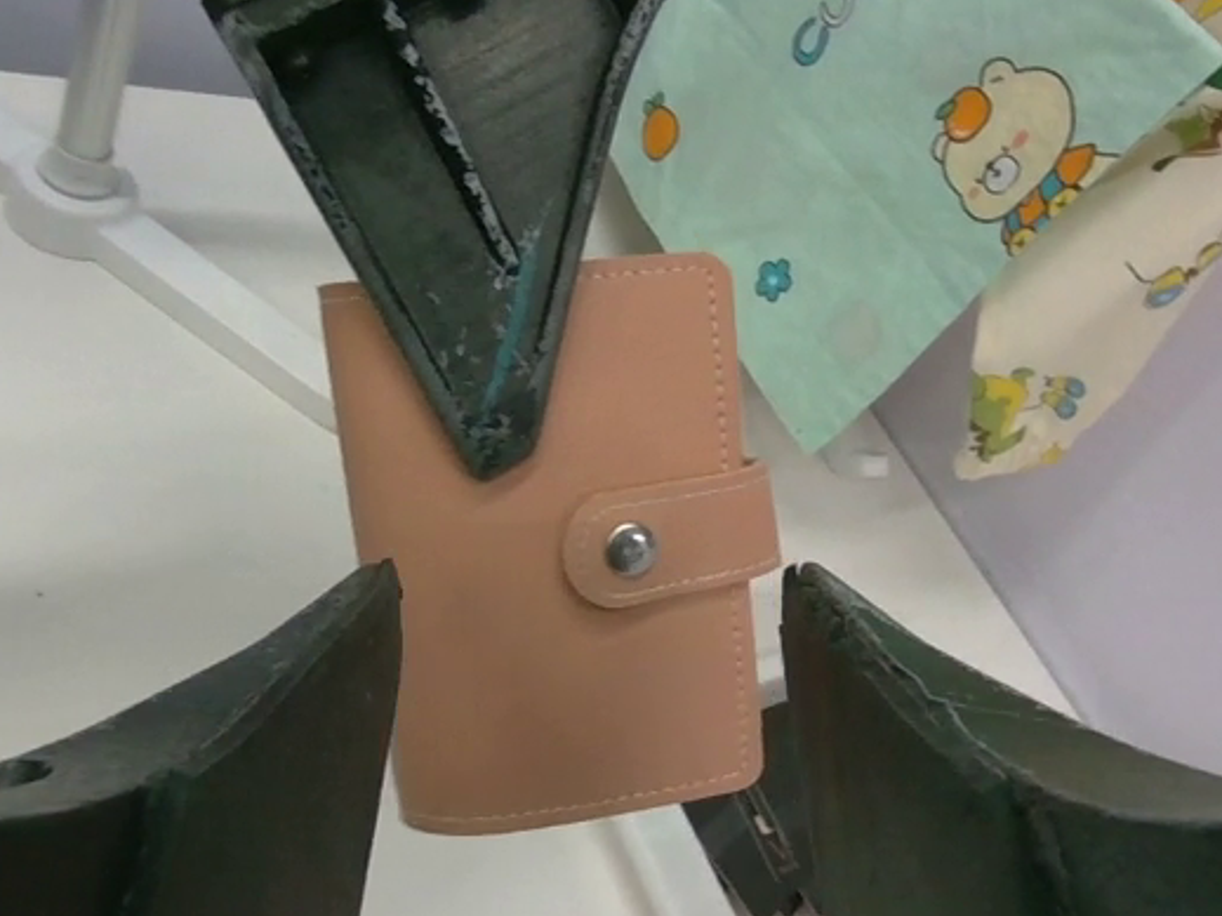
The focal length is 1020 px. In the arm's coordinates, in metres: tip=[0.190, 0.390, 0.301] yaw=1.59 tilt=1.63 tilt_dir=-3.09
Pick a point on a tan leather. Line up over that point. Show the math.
Tan leather: at (580, 669)
Going straight down, the gripper lands at: (449, 741)
Offset right in the image ≈ 0.018 m
Offset up in the image ≈ 0.012 m
Image right, in the arm's axes = (cos(yaw), sin(yaw)) = (cos(1.59), sin(1.59)) = (-0.019, 1.000)
Image up, in the arm's axes = (-sin(yaw), cos(yaw)) = (-1.000, -0.019)
Move = offset right × image right + offset up × image up = 0.018 × (-0.019, 1.000) + 0.012 × (-1.000, -0.019) = (-0.012, 0.018) m
Goal = tip + move = (0.190, 0.390) + (-0.012, 0.018) = (0.178, 0.408) m
Length of the move = √((-0.012)² + 0.018²) = 0.022 m
Lined up before the move (within 0.02 m)? 0.022 ≥ 0.02, so no
